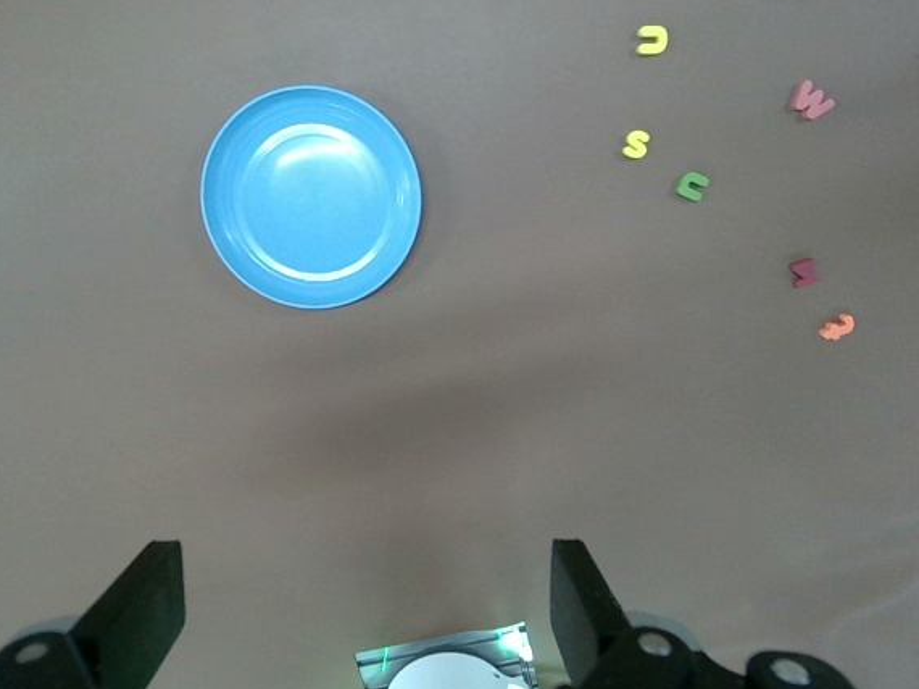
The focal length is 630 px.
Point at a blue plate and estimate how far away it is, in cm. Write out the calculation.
Position in the image: (311, 184)
Endpoints: (311, 86), (311, 307)
Size in pixels = 307 - 86 = 221 px
True size ≈ 19.6 cm
Distance from the camera = focal length · true size / size in pixels = 630 · 19.6 / 221 = 55.9 cm
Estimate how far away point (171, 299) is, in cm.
60.3
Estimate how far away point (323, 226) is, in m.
0.583
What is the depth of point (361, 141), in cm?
56.4
